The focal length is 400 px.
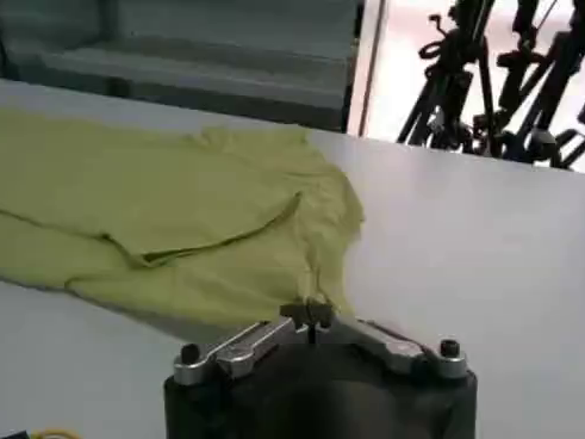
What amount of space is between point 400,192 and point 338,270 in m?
0.17

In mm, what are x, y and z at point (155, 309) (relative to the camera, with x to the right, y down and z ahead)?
(-94, 62, 270)

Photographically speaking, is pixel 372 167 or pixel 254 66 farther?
pixel 254 66

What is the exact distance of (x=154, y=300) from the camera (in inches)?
10.81

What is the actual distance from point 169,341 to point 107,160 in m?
0.28

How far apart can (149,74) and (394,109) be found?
31.09 inches

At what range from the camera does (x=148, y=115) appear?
598mm

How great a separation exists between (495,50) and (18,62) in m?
1.40

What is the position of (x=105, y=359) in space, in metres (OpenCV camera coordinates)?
(-0.112, 0.084, 0.236)

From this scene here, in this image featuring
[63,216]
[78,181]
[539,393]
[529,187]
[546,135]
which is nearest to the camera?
[539,393]

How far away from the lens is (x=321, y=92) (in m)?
0.99

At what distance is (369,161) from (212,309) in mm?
310

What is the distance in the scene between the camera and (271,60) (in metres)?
1.25

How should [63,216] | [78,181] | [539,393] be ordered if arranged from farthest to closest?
[78,181]
[63,216]
[539,393]

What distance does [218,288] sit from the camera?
0.28 metres

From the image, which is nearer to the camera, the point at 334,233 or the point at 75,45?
the point at 334,233

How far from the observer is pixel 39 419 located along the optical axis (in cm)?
20.3

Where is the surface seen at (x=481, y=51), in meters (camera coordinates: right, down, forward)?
(0.431, -0.380, 0.892)

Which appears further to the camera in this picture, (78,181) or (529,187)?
(529,187)

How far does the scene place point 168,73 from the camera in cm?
107.8

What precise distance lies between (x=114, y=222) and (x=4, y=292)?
97mm

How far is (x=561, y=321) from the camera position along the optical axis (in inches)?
11.24

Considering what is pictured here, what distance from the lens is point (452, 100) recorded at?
0.93 metres
